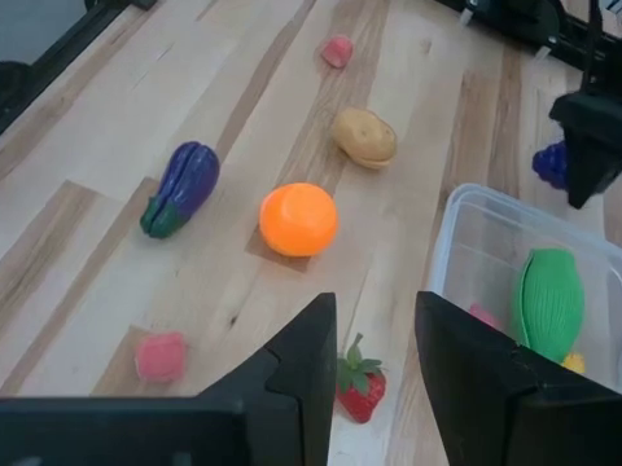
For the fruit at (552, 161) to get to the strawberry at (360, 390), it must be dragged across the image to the left.
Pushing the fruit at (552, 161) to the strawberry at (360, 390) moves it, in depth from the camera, closer
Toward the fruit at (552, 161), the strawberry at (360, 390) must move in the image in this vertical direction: up.
